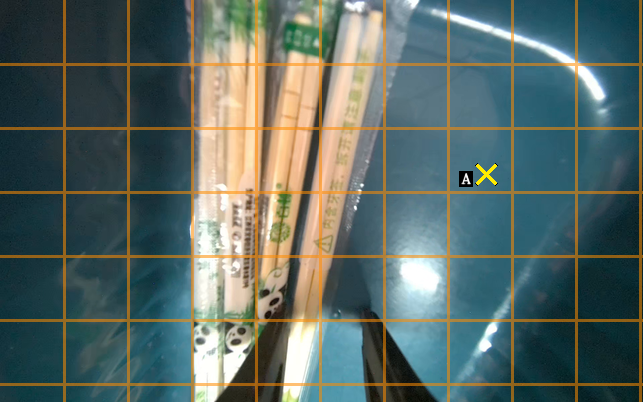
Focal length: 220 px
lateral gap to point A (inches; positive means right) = 2
